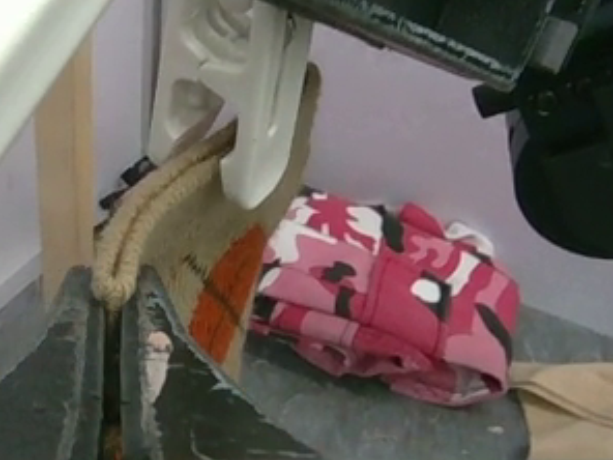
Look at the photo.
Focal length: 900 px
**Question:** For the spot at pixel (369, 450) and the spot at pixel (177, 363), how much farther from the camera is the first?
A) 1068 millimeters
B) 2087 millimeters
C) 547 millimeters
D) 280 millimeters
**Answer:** C)

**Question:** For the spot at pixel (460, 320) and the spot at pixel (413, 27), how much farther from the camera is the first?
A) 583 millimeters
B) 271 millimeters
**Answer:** A)

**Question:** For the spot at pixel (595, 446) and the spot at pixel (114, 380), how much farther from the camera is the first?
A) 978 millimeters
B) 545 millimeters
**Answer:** B)

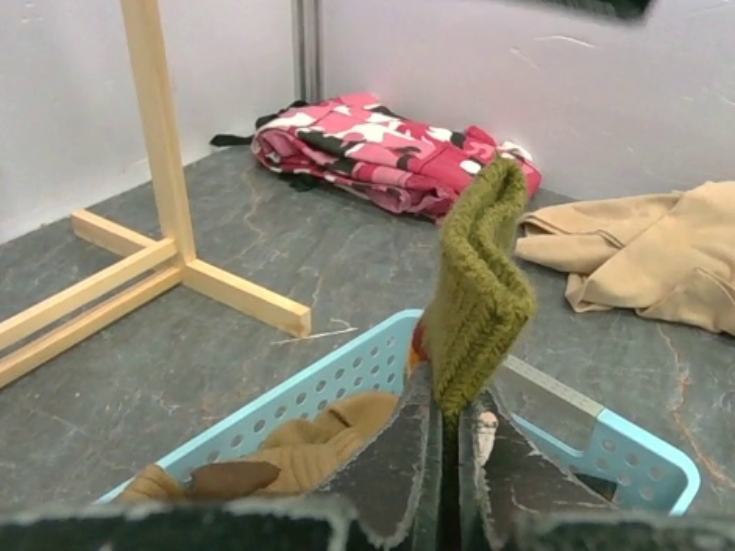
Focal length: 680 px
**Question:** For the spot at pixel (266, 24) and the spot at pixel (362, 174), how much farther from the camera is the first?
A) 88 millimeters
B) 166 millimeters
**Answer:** B)

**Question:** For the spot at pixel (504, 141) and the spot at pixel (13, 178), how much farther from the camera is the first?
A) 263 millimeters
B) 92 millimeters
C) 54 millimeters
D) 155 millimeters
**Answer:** D)

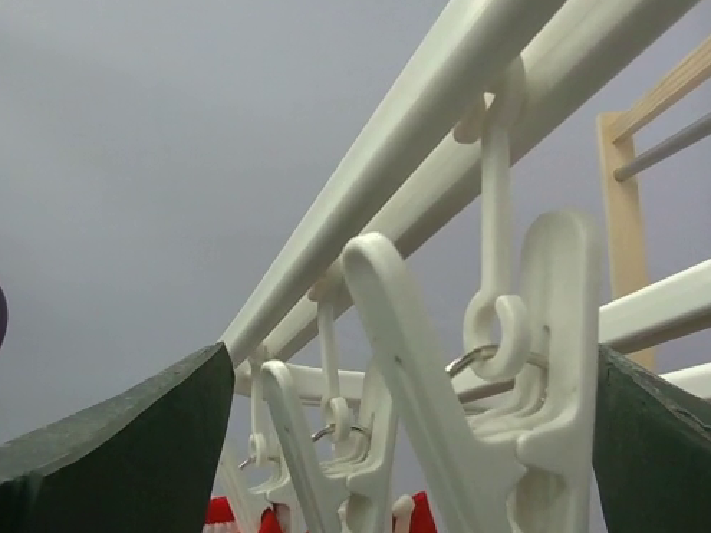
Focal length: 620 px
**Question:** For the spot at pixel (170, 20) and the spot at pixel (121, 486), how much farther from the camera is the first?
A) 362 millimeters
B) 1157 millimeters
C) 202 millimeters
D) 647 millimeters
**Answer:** D)

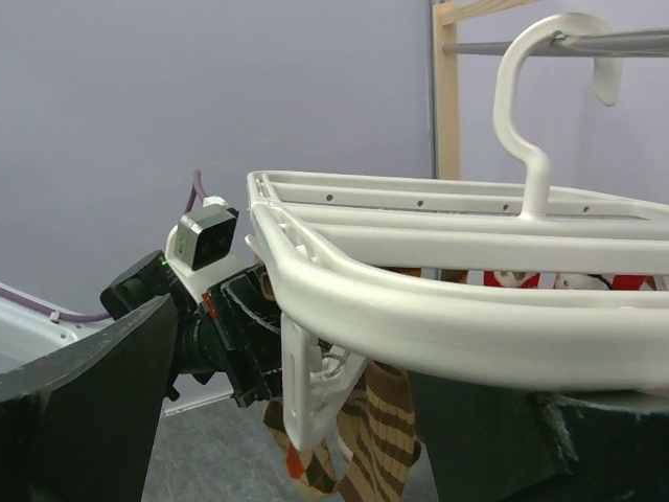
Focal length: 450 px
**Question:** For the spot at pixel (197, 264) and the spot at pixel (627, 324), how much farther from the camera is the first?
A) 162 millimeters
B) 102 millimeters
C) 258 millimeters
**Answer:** C)

